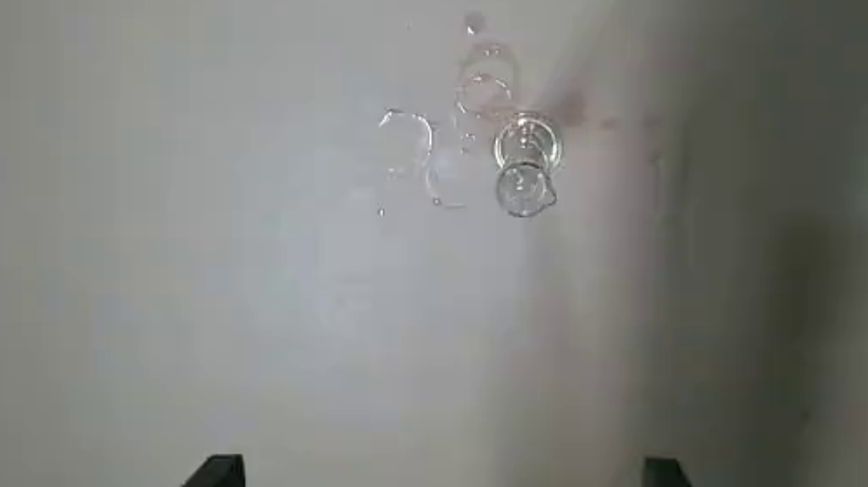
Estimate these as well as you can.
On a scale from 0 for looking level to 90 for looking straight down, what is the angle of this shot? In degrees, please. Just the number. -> 74
